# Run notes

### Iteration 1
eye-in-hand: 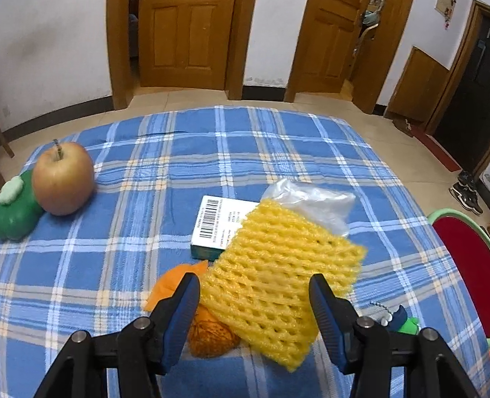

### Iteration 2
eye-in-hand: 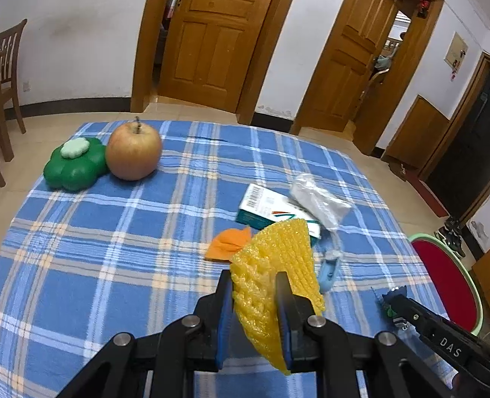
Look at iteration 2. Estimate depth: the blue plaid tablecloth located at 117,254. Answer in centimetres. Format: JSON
{"estimate_cm": 17.6}

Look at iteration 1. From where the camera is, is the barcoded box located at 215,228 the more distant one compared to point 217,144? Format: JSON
{"estimate": false}

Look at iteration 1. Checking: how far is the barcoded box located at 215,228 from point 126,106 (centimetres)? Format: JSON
{"estimate_cm": 178.6}

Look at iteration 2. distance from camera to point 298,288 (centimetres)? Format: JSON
{"estimate_cm": 12.3}

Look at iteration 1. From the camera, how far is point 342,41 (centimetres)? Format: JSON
{"estimate_cm": 173.7}

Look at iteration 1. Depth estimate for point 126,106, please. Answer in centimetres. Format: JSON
{"estimate_cm": 151.7}

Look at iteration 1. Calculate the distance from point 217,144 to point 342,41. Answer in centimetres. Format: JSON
{"estimate_cm": 231.2}

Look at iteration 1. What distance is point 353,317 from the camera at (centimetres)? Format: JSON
{"estimate_cm": 7.4}

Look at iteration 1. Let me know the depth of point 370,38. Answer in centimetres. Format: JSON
{"estimate_cm": 198.4}

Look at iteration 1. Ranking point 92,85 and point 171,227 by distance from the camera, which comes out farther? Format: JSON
{"estimate": "point 92,85"}

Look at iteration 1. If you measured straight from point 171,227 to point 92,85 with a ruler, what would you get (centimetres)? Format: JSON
{"estimate_cm": 175.8}

